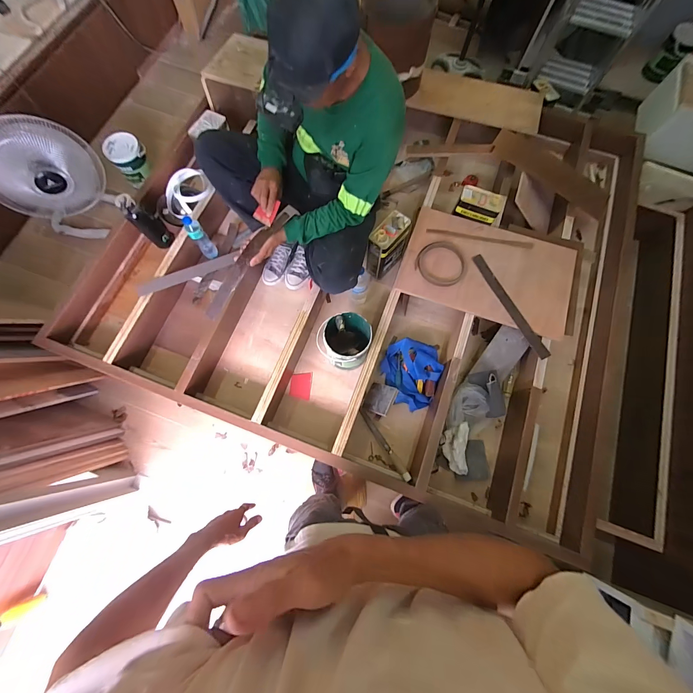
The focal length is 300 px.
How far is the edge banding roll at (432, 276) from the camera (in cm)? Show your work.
Endpoints: (414, 264), (465, 264)
Real size ≈ 19.9 cm
Size in the image = 465 - 414 = 51 px
Depth = focal length × real size / size in the image = 300 × 19.9 / 51 = 117.1 cm
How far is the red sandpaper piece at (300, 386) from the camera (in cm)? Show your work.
Endpoints: (306, 372), (306, 400)
Real size ≈ 11.4 cm
Size in the image = 400 - 372 = 28 px
Depth = focal length × real size / size in the image = 300 × 11.4 / 28 = 122.1 cm
